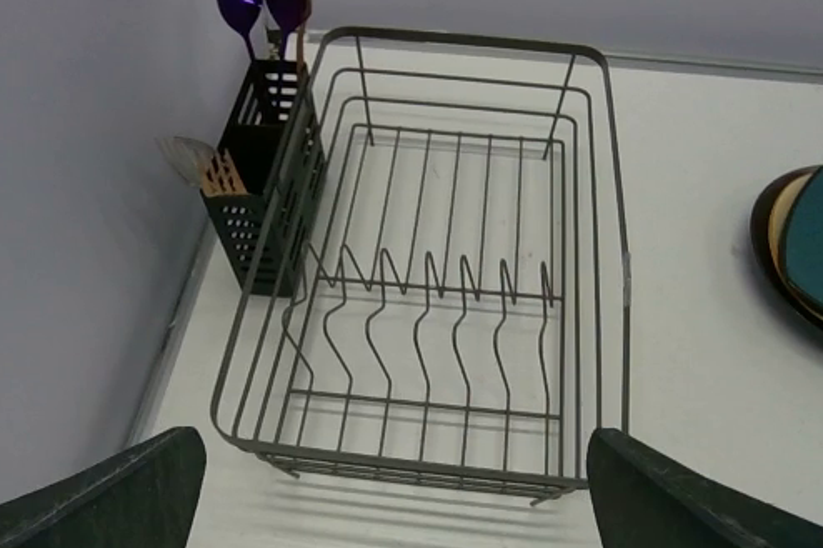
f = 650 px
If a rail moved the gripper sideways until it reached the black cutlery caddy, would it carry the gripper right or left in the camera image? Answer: left
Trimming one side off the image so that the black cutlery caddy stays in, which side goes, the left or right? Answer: right
